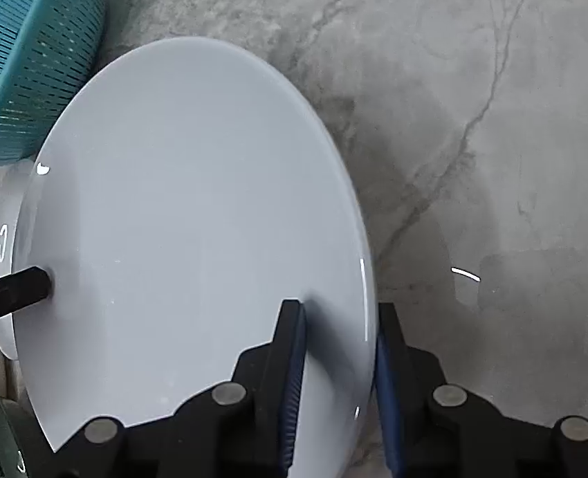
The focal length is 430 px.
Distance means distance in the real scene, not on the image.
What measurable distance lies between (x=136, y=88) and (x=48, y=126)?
17.2 centimetres

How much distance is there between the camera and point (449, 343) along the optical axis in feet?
0.47

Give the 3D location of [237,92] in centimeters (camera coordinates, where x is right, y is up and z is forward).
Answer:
(-2.0, 4.9, 13.6)

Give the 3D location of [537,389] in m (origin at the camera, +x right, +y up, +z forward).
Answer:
(0.083, -0.055, 0.124)

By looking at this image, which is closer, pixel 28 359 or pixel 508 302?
pixel 508 302

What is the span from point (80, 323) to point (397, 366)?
163 millimetres

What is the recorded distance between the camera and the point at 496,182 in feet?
0.46

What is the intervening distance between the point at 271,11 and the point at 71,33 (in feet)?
0.52

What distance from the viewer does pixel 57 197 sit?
0.654ft

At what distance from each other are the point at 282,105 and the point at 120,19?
0.833ft

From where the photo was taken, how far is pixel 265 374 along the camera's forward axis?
0.292ft

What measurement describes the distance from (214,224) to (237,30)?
12.5 cm

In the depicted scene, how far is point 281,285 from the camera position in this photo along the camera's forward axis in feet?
0.45

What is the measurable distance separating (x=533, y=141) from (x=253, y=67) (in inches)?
3.98

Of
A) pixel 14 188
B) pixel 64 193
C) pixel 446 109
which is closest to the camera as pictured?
pixel 446 109

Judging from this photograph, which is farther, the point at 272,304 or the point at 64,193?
the point at 64,193

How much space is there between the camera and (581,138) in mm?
122

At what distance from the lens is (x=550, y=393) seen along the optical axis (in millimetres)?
121

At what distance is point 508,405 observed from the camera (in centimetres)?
12.9

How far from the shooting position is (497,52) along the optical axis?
142mm

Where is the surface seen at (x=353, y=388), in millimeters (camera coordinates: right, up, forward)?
(15, -40, 108)

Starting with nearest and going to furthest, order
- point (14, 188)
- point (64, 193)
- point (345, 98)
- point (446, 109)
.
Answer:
point (446, 109)
point (345, 98)
point (64, 193)
point (14, 188)
